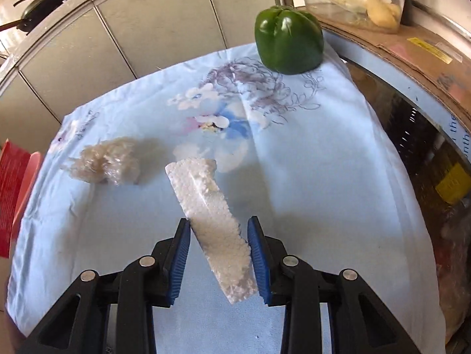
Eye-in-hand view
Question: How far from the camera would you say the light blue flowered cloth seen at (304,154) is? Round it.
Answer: 16 cm.

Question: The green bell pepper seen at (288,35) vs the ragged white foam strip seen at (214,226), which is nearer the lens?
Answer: The ragged white foam strip.

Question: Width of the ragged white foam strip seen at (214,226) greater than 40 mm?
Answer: No.

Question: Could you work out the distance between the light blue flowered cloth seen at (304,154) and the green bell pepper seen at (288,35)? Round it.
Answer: 13 cm.

